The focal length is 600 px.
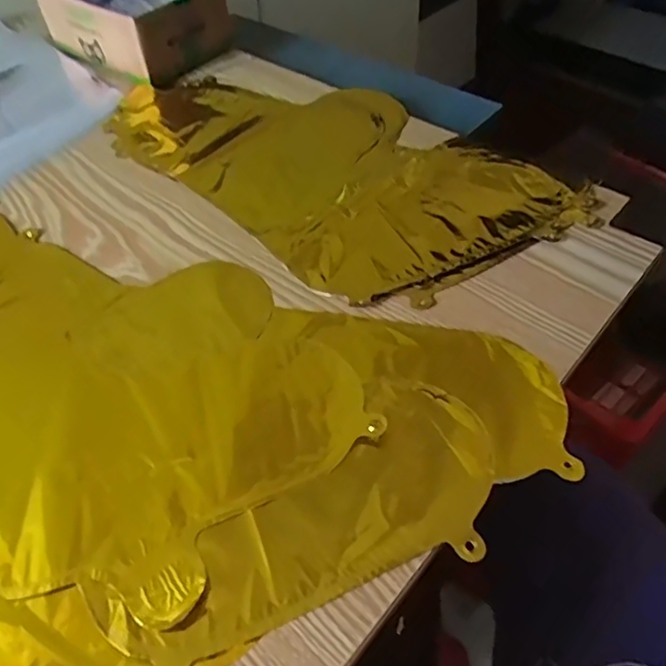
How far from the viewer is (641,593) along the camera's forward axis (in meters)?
0.547

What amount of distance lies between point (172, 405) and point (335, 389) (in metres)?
0.101

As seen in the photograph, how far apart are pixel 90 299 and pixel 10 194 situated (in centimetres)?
18.0

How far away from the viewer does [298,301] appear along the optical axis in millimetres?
424

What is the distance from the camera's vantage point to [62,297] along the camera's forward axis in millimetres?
435

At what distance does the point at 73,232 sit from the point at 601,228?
0.419 m

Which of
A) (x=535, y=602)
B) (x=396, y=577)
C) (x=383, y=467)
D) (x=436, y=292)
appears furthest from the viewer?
(x=535, y=602)

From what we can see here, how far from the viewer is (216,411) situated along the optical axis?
1.194 feet

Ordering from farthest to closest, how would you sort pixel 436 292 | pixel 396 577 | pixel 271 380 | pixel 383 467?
pixel 436 292, pixel 271 380, pixel 383 467, pixel 396 577

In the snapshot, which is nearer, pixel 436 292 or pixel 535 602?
pixel 436 292

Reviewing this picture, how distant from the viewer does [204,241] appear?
0.472 m

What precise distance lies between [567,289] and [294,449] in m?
0.222

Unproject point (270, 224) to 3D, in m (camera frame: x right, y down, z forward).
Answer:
(-0.051, -0.088, 0.481)

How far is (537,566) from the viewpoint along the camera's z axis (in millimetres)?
582

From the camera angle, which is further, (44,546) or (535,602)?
(535,602)

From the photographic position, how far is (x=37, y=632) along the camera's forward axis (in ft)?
0.943

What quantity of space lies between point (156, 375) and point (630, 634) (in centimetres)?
49.3

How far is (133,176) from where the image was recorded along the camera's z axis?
0.539 meters

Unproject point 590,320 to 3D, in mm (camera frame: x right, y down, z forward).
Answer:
(170, -8, 393)

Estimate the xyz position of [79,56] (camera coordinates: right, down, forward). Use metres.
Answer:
(-0.294, -0.321, 0.691)

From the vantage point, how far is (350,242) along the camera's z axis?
0.455m

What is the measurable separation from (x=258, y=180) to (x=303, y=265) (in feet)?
0.407
